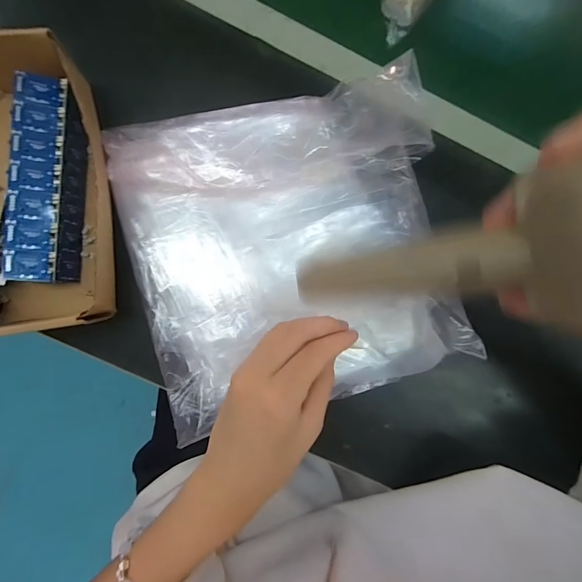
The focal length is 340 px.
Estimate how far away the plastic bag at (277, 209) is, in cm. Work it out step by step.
Edge pixels: (119, 221), (433, 141)
True span ≈ 25.8 cm
Span in pixels = √((433 − 119)² + (221 − 141)²) = 324 px
Depth = focal length × true span ÷ span in pixels = 340 × 25.8 ÷ 324 = 27.1 cm
